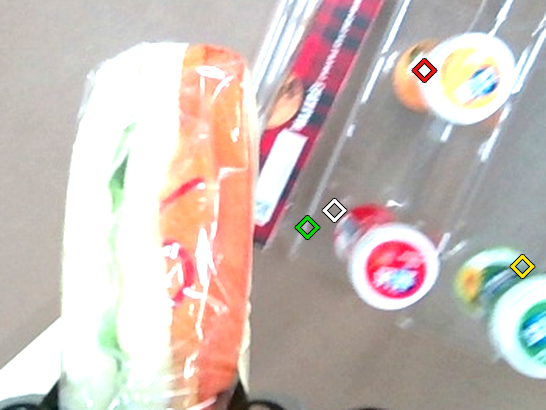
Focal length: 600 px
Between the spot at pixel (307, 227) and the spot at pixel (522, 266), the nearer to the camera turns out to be the spot at pixel (522, 266).
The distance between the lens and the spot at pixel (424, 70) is 40 cm.
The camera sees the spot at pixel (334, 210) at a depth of 57 cm.
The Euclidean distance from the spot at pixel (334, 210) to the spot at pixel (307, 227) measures 3 cm.
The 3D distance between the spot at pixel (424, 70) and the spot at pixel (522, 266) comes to 14 cm.
